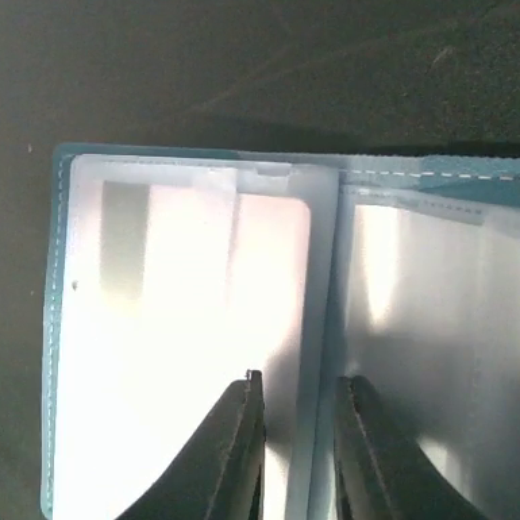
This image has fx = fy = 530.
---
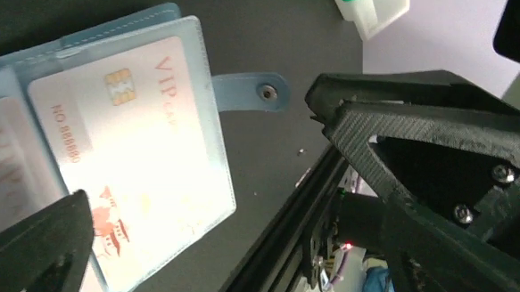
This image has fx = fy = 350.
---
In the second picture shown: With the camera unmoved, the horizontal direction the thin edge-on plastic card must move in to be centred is right.
